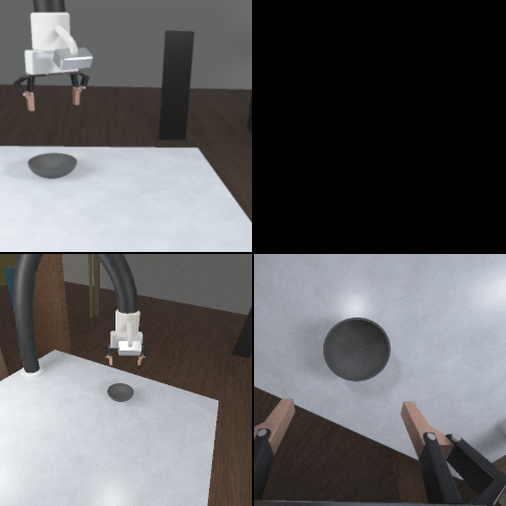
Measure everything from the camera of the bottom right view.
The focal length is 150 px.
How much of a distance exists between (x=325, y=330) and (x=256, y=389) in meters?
1.133

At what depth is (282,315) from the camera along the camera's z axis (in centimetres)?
19.5

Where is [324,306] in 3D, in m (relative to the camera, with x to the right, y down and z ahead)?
(-0.085, -0.112, 0.201)

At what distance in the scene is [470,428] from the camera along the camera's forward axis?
0.386m

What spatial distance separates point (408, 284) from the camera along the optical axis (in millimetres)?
210

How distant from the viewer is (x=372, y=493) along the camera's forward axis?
1879 millimetres

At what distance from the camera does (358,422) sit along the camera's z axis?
33.3 cm

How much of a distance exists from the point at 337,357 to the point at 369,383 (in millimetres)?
80

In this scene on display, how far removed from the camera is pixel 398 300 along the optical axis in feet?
0.717

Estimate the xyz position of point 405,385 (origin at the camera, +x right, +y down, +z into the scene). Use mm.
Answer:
(44, 8, 300)

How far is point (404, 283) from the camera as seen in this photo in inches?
8.19

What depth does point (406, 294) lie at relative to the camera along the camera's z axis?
21.7cm

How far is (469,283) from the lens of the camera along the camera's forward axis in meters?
0.226

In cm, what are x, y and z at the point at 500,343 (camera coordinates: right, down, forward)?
(19.1, -6.4, 28.5)
